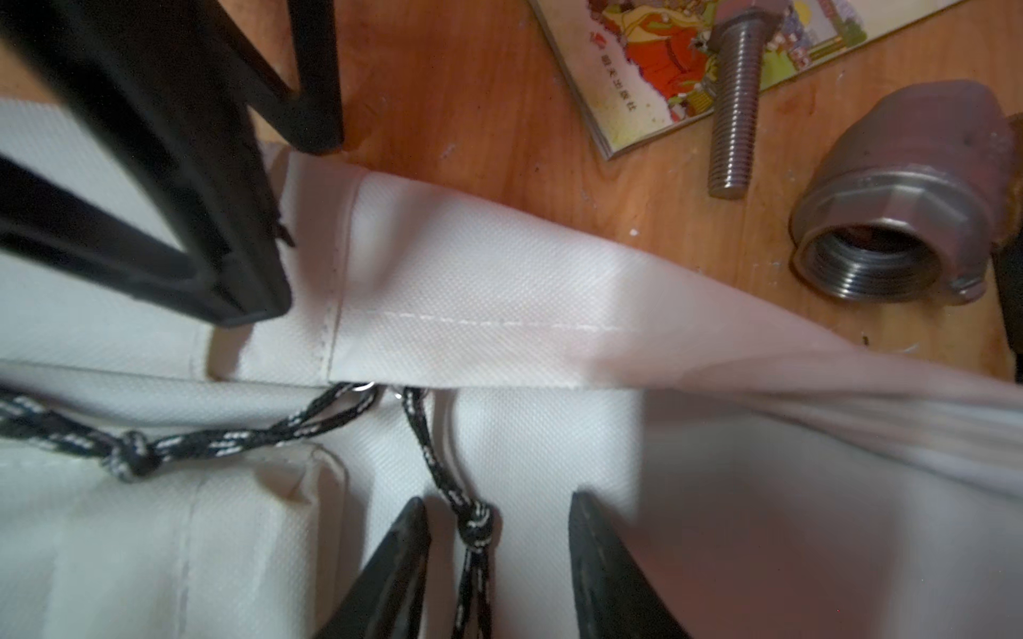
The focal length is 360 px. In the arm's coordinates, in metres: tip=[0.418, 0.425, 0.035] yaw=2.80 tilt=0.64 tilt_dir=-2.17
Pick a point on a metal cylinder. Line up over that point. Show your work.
Metal cylinder: at (900, 207)
Spot straight below the gripper: (495, 512)
Offset right in the image ≈ 0.113 m
Offset up in the image ≈ 0.077 m
Image right, in the arm's axes = (cos(yaw), sin(yaw)) = (cos(2.80), sin(2.80)) = (-0.942, 0.335)
Image up, in the arm's axes = (-sin(yaw), cos(yaw)) = (-0.335, -0.942)
Move = offset right × image right + offset up × image up = 0.113 × (-0.942, 0.335) + 0.077 × (-0.335, -0.942) = (-0.132, -0.035) m
Target = tip + move = (0.418, 0.425) + (-0.132, -0.035) = (0.286, 0.390) m
Distance to move = √((-0.132)² + (-0.035)²) = 0.137 m
Lined up to begin with (within 0.02 m)? 0.137 ≥ 0.02, so no
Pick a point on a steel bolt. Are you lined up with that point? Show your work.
Steel bolt: at (747, 21)
Spot straight below the gripper: (495, 512)
Offset right in the image ≈ 0.089 m
Offset up in the image ≈ 0.149 m
Image right, in the arm's axes = (cos(yaw), sin(yaw)) = (cos(2.80), sin(2.80)) = (-0.942, 0.335)
Image up, in the arm's axes = (-sin(yaw), cos(yaw)) = (-0.335, -0.942)
Move = offset right × image right + offset up × image up = 0.089 × (-0.942, 0.335) + 0.149 × (-0.335, -0.942) = (-0.134, -0.111) m
Target = tip + move = (0.418, 0.425) + (-0.134, -0.111) = (0.284, 0.314) m
Distance to move = √((-0.134)² + (-0.111)²) = 0.174 m
Lined up (within 0.02 m)? 0.174 ≥ 0.02, so no
